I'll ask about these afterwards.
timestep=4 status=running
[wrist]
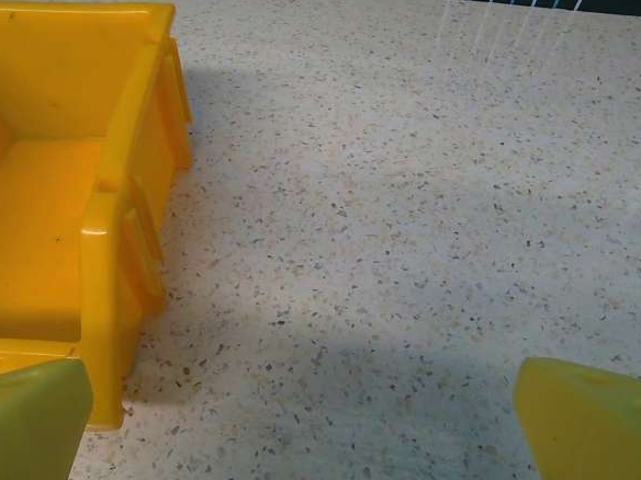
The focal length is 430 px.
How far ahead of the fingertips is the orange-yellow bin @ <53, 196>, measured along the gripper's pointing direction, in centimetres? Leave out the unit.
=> 14.1
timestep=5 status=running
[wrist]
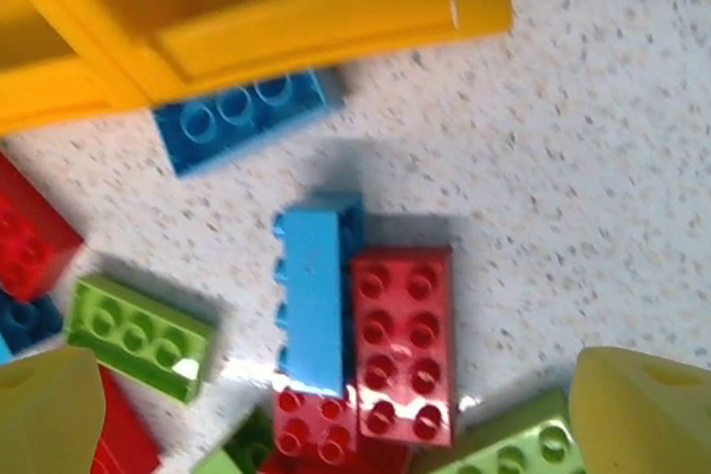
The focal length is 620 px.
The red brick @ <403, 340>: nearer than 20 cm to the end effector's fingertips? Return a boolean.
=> True
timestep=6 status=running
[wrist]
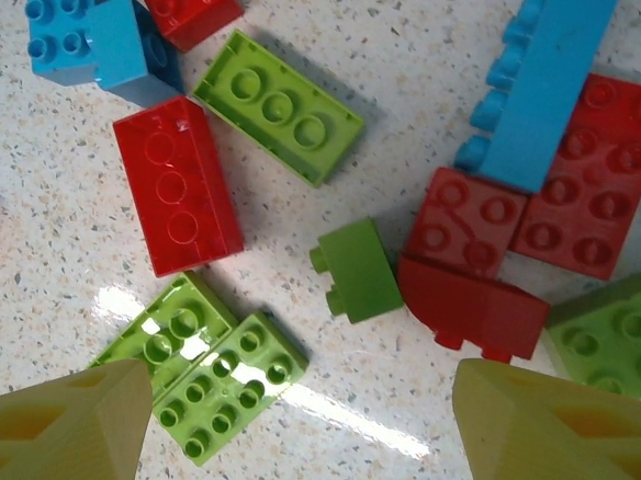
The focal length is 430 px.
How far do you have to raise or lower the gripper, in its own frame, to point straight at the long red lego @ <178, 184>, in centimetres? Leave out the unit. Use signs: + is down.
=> -1.2
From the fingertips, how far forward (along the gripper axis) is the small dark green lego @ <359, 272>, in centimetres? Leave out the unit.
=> 5.2
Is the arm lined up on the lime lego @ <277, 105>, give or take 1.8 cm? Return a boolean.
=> False
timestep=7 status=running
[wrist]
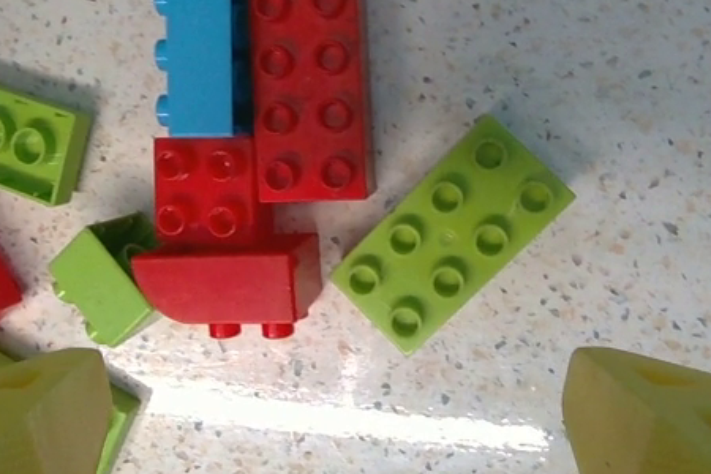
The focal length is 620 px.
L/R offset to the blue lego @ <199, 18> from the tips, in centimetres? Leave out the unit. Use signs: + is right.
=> -3.6
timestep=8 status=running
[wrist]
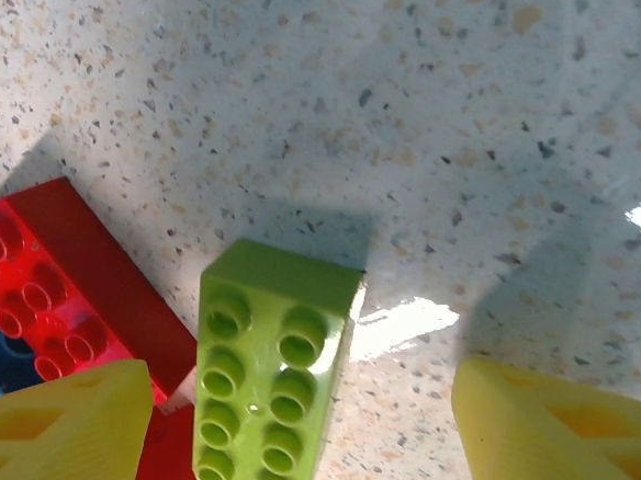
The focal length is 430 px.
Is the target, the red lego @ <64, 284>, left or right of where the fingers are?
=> left
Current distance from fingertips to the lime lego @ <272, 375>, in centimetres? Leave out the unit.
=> 0.6
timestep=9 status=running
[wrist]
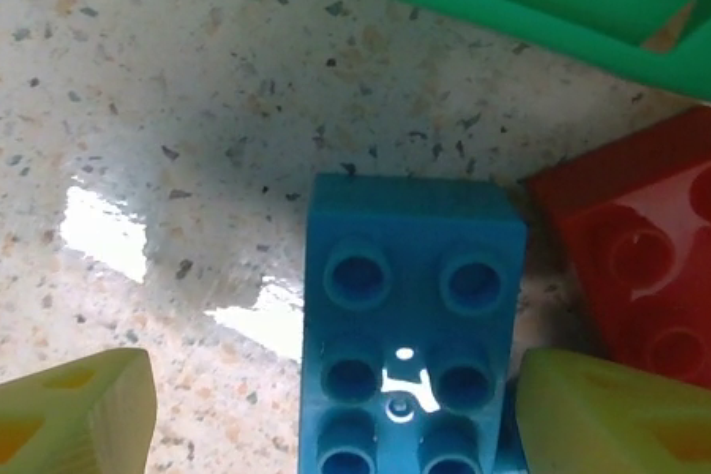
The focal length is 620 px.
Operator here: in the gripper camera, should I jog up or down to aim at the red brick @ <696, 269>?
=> up
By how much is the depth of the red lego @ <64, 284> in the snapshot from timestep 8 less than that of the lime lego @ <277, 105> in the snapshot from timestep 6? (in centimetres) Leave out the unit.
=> 6.6
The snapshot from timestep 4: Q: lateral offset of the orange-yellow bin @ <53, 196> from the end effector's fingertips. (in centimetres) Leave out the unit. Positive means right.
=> -13.0
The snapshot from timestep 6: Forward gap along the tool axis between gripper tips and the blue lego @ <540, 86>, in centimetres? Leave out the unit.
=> 6.8
